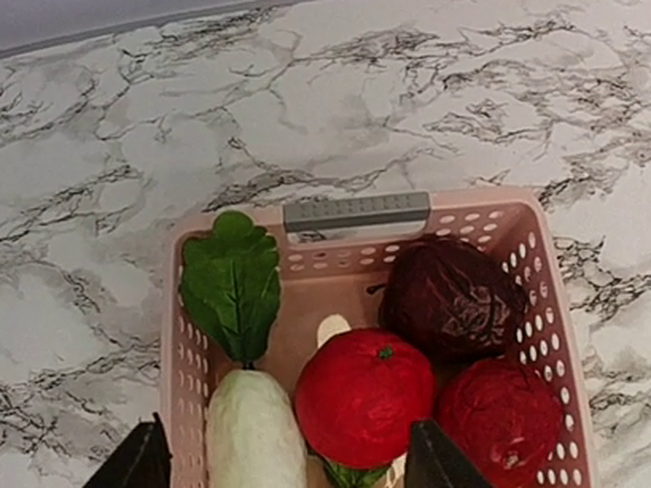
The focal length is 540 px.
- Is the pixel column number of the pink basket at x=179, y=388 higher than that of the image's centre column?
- No.
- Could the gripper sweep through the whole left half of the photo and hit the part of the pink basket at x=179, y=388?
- Yes.
